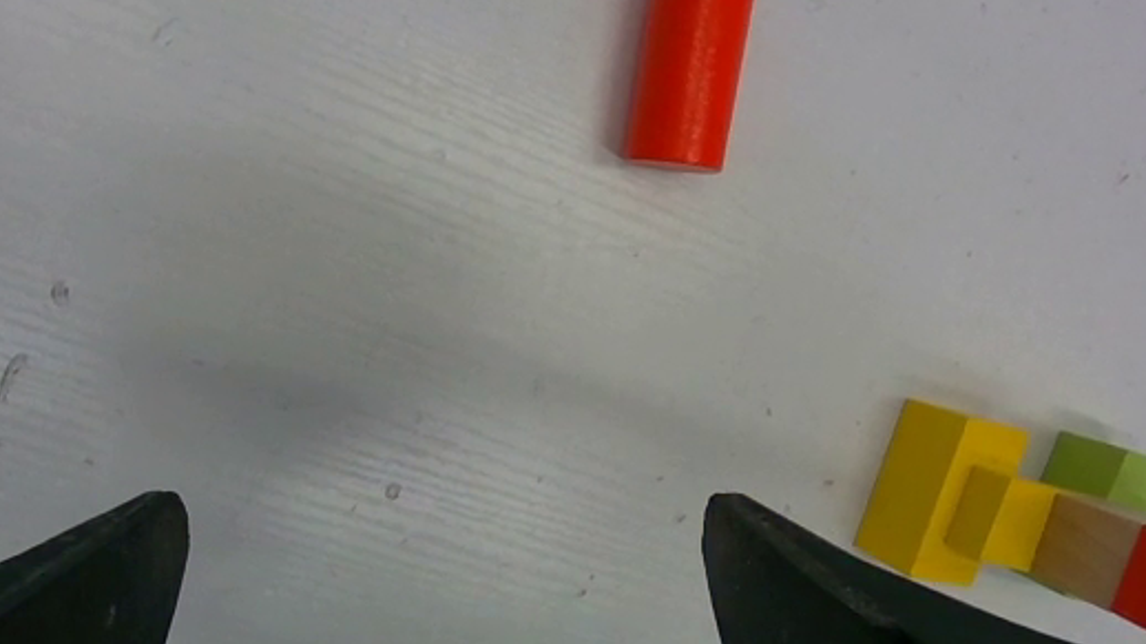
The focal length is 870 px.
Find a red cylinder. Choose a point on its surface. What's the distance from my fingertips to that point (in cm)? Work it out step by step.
Where the fingertips would meet: at (435, 554), depth ≈ 14.8 cm
Red cylinder: at (691, 54), depth ≈ 20.1 cm
Ahead = object depth − fingertip depth = 20.1 − 14.8 = 5.3 cm
Right of the fingertips ≈ 5.7 cm
Down from the fingertips ≈ -10.8 cm
Distance = √(ahead² + right² + down²) = √(5.3² + 5.7² + (-10.8)²) = 13.3 cm
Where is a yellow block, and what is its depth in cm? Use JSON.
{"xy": [945, 492], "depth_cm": 24.8}
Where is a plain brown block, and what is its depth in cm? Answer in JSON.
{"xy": [1089, 545], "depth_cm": 22.9}
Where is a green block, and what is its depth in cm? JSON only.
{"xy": [1111, 468], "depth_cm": 26.8}
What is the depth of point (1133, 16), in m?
0.256
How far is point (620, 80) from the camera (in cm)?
21.7
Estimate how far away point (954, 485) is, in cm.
24.7
